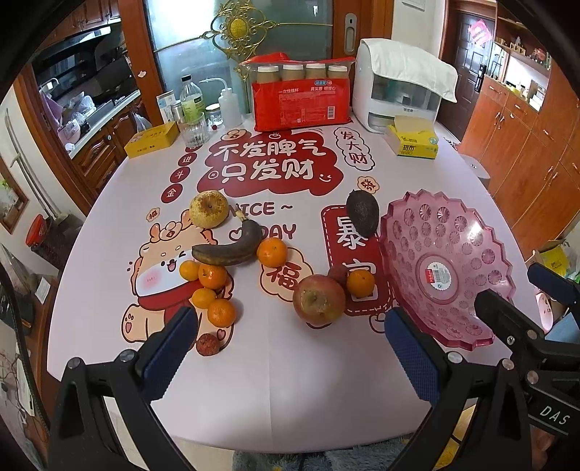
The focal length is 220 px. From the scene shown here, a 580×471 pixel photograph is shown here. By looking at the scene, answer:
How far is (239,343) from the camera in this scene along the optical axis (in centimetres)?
27.9

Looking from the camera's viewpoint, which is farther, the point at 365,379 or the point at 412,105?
the point at 412,105

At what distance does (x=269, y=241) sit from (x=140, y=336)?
0.26 metres

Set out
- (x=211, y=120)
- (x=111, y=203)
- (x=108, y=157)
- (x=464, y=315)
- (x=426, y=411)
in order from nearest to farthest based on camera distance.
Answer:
(x=426, y=411)
(x=464, y=315)
(x=111, y=203)
(x=211, y=120)
(x=108, y=157)

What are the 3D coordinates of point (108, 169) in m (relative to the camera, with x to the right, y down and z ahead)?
(-1.307, -0.555, 1.151)

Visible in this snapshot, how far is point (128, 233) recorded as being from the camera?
0.39m

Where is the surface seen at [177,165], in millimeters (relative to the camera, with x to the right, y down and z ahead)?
(-295, -213, 513)

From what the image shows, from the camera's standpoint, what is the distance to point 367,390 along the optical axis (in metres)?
0.23

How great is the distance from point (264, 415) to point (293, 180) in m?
0.42

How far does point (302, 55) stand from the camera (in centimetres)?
52.7

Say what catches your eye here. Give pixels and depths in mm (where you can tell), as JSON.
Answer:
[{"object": "pink plastic fruit bowl", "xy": [446, 268], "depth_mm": 319}, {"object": "glass", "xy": [194, 120]}, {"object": "blackened banana", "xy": [228, 250], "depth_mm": 299}, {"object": "yellow tin", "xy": [152, 140], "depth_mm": 552}, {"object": "red apple", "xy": [319, 299], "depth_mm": 259}, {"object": "yellow pear", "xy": [209, 208], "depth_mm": 355}]

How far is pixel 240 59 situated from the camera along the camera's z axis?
52.2 cm

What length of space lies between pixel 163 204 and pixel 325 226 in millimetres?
351

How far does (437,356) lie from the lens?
64mm

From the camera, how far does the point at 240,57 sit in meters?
0.52

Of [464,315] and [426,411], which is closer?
[426,411]

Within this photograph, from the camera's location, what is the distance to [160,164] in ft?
1.73

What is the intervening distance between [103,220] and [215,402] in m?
0.50
